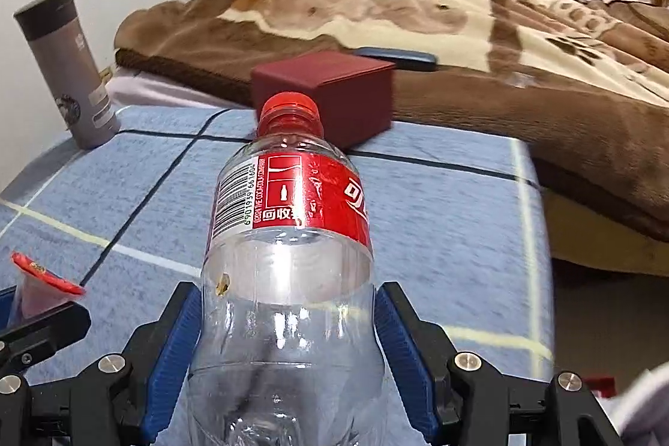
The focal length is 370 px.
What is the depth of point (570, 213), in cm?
42.9
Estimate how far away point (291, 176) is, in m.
0.127
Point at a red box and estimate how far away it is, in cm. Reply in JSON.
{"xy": [351, 89], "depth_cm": 30.7}
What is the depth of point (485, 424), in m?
0.055
